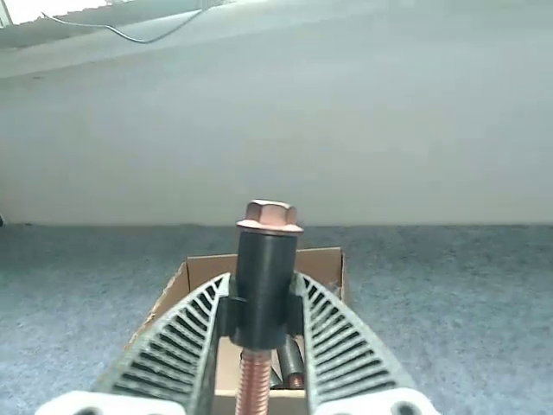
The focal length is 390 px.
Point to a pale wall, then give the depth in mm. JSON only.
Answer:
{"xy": [346, 130], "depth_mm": 446}

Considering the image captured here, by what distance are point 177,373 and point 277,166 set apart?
41.7 cm

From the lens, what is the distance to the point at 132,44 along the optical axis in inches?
17.63

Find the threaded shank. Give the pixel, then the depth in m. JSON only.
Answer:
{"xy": [252, 380], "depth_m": 0.116}

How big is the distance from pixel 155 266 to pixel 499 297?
373 mm

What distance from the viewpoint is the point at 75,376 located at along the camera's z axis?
1.098ft

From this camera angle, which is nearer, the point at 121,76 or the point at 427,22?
the point at 427,22

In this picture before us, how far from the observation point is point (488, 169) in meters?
0.42

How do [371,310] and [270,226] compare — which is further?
[371,310]

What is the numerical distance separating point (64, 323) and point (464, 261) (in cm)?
41.2

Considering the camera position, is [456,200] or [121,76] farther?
[121,76]

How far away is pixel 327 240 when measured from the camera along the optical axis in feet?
1.53

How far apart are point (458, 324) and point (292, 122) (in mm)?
276

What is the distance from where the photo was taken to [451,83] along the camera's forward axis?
0.40m

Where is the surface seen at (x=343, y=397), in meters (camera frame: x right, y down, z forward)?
(0.011, 0.038, 0.078)

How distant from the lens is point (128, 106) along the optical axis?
1.694 ft

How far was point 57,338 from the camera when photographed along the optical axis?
1.264ft

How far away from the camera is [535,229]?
0.42 meters

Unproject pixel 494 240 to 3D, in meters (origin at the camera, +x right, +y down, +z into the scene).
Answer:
(0.218, 0.034, 0.410)
